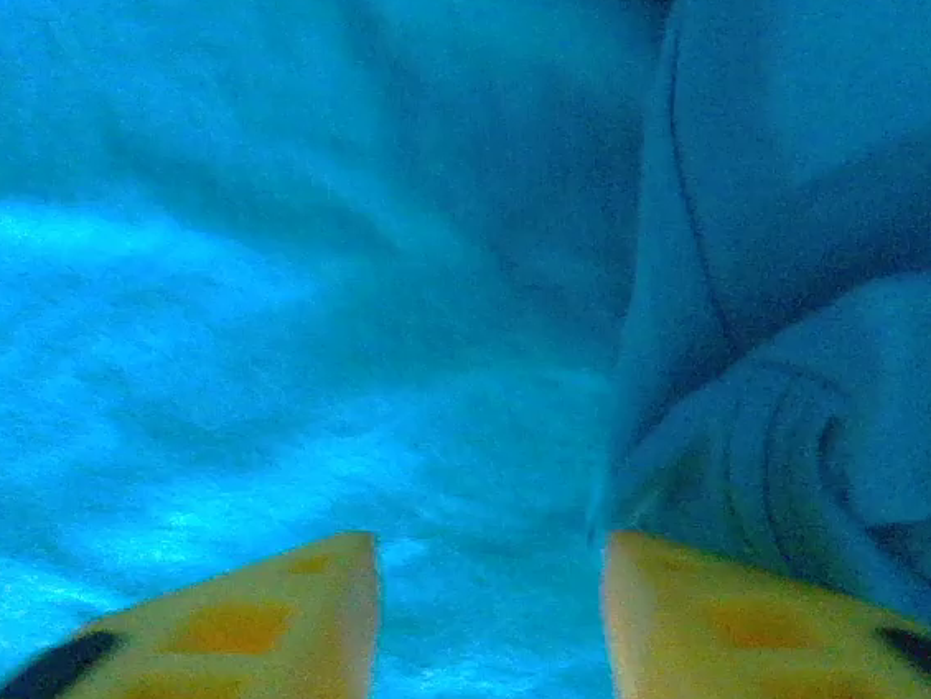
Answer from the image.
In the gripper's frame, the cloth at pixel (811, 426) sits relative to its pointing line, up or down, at 30 millimetres up.
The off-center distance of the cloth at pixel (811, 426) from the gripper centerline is 36 millimetres to the right.
